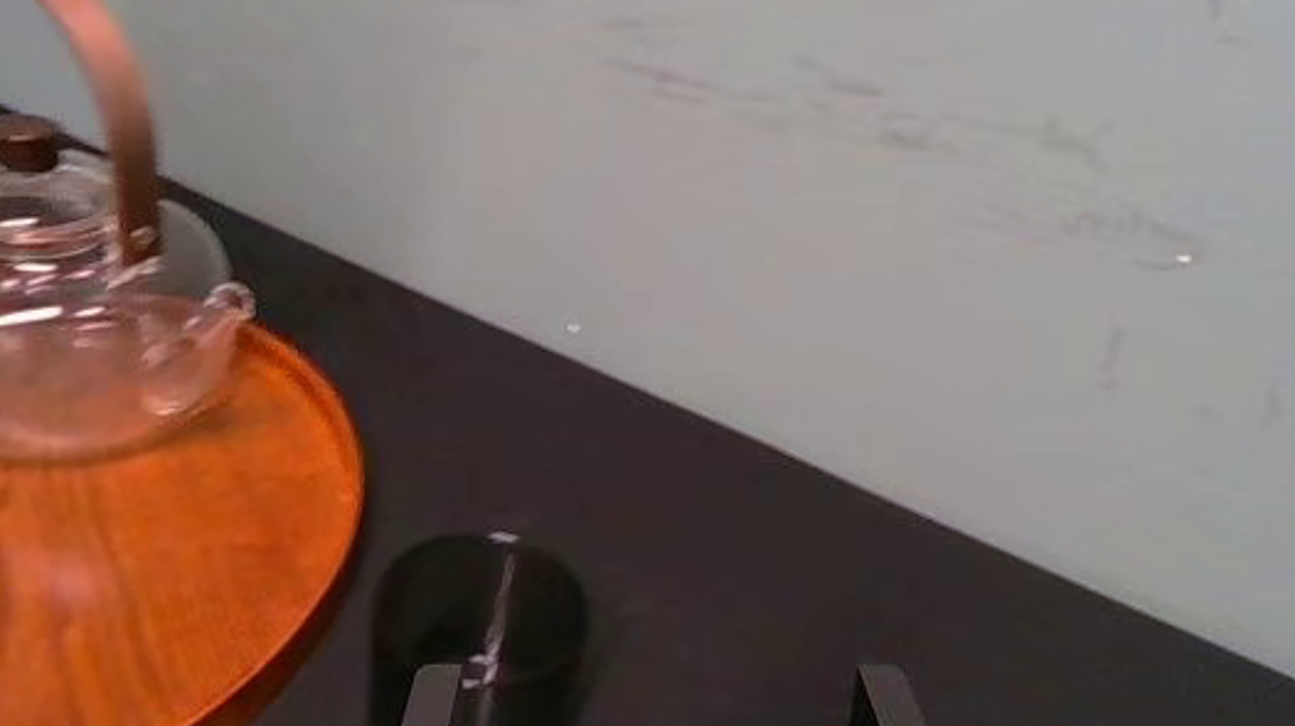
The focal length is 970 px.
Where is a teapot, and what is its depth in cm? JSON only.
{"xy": [43, 313], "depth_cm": 36.2}
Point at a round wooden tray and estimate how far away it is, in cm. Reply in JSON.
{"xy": [60, 633], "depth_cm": 32.0}
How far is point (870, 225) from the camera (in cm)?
43.6
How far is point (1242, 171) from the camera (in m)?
0.36
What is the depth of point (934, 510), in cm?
47.4
